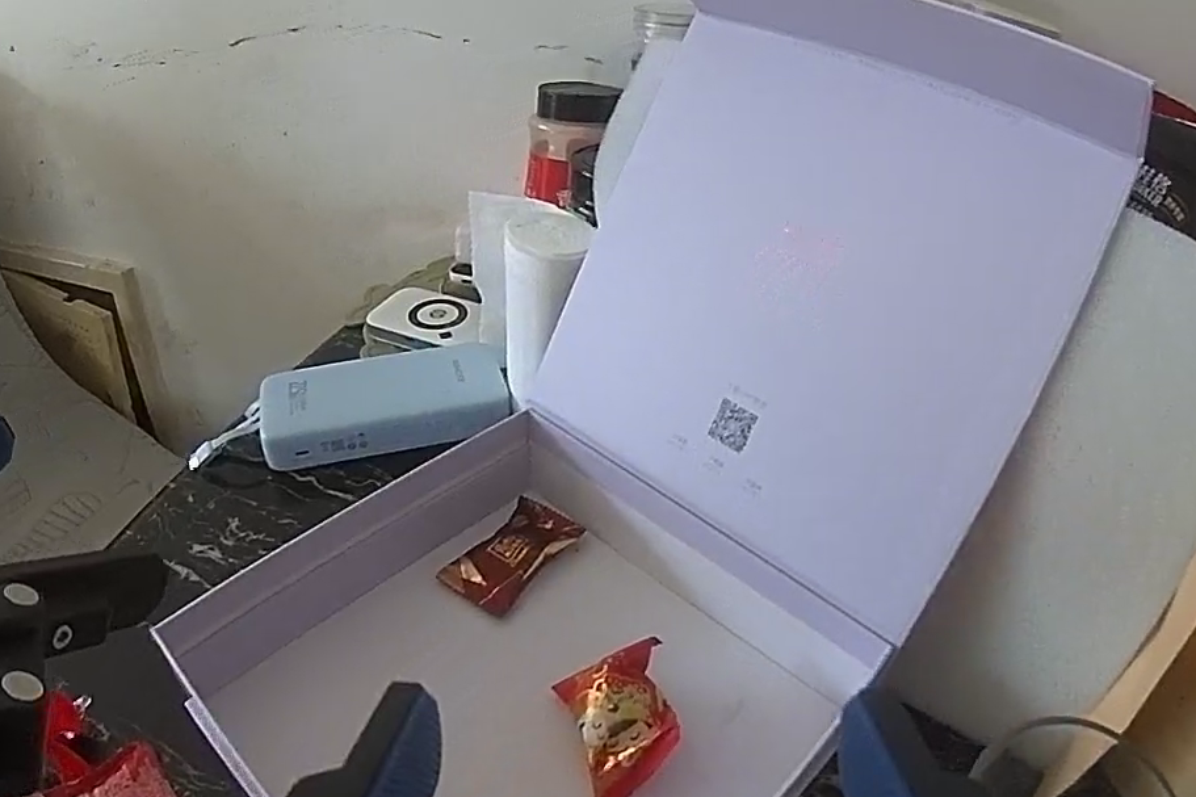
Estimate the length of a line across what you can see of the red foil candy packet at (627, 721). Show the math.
Real size ~ 5.2 cm
Edges: (603, 658), (649, 778)
Apparent size = sqrt((649 - 603)**2 + (778 - 658)**2) = 129 px
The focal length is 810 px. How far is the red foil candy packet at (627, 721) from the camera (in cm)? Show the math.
Depth = focal length * real size / apparent size = 810 * 5.2 / 129 = 32.7 cm
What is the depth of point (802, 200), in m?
0.329
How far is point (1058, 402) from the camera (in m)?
0.285
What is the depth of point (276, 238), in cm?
70.3
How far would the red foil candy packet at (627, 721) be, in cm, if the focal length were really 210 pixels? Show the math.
Depth = focal length * real size / apparent size = 210 * 5.2 / 129 = 8.5 cm
